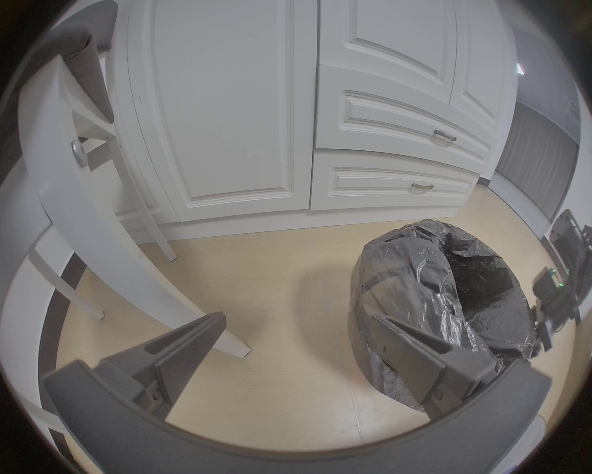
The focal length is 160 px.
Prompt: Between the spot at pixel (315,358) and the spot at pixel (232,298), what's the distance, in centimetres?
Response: 23.4 centimetres

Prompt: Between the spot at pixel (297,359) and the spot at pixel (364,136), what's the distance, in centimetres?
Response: 51.3 centimetres

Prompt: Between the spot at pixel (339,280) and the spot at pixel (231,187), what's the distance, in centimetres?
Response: 37.0 centimetres

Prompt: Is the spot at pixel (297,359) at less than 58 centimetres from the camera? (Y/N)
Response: Y

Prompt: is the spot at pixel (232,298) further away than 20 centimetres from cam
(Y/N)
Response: Y

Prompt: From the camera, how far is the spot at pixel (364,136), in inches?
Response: 12.8 inches

